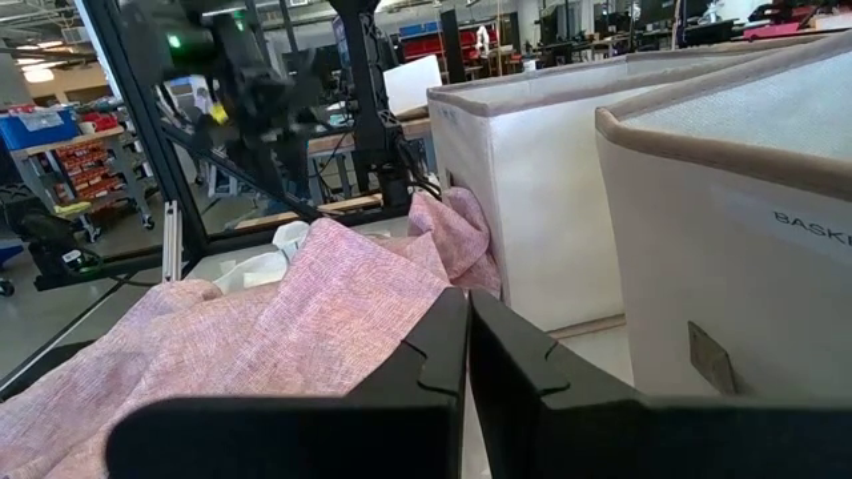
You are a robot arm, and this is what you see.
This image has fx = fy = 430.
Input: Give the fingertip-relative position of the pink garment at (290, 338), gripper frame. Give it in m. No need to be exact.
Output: Your fingertips get to the pink garment at (290, 338) if you move the hand 0.10 m to the left, 0.10 m down and 0.14 m forward.
